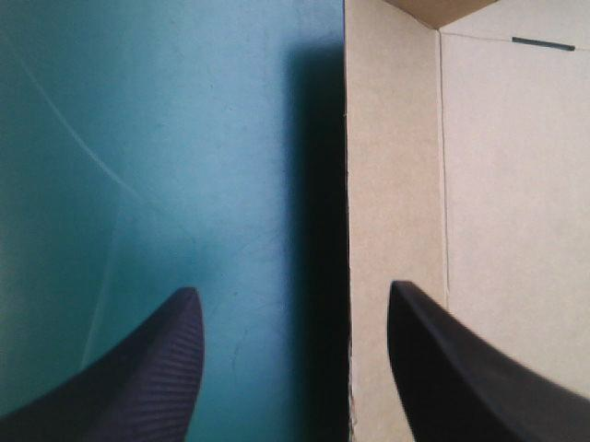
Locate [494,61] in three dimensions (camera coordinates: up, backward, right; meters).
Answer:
(0.092, -0.309, 0.136)

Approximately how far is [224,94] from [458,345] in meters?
0.188

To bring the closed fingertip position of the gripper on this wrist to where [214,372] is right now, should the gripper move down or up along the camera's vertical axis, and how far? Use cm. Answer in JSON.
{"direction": "down", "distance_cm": 5.8}

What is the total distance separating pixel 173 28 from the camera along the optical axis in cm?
23.3

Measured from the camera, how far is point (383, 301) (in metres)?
0.256

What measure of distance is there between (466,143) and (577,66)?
118mm

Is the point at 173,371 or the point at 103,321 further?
the point at 103,321

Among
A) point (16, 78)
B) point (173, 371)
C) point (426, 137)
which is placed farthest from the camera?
point (426, 137)

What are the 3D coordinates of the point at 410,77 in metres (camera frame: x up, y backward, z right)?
(0.072, -0.274, 0.071)

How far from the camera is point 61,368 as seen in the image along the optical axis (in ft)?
0.693

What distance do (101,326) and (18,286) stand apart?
4.0cm

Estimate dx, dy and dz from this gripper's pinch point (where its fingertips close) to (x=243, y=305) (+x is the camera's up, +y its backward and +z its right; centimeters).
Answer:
(-2.5, -12.2, -2.7)

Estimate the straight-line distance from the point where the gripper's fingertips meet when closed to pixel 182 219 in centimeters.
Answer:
12.7

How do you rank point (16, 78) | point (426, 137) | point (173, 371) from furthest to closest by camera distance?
point (426, 137)
point (16, 78)
point (173, 371)

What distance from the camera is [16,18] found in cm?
20.9

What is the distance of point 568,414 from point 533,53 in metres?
0.318

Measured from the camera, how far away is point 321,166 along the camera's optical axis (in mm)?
258

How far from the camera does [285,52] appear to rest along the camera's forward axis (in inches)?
9.91

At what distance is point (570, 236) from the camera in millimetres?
326

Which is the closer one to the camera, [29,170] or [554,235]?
[29,170]

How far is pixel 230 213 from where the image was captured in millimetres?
240

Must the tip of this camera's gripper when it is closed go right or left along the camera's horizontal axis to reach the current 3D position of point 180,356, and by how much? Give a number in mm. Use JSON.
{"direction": "left", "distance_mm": 25}

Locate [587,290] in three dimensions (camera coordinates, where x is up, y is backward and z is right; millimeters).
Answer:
(-66, -331, 213)

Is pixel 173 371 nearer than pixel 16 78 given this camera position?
Yes

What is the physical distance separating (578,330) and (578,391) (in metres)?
0.044

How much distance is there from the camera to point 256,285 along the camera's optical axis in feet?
0.804

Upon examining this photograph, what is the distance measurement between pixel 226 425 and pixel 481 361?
19.7 centimetres
